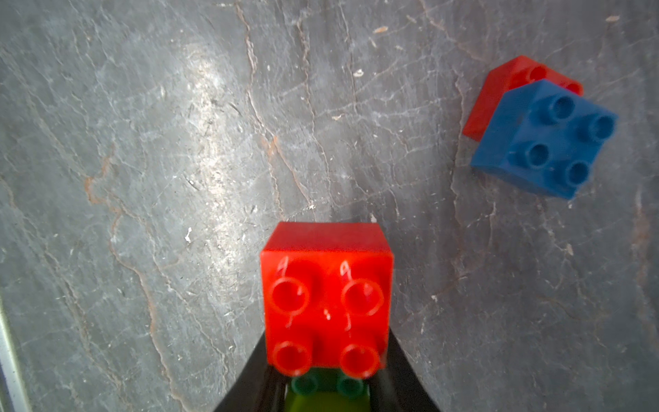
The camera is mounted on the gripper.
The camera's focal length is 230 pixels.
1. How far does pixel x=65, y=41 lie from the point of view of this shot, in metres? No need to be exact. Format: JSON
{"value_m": 0.11}
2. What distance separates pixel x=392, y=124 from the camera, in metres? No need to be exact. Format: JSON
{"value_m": 0.12}
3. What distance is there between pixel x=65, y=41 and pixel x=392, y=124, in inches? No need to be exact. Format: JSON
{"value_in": 7}
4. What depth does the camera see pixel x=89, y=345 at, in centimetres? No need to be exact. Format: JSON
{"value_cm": 14}
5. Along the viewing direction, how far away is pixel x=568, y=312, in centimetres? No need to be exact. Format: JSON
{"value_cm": 14}
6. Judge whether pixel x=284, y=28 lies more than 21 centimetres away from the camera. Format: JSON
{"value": false}
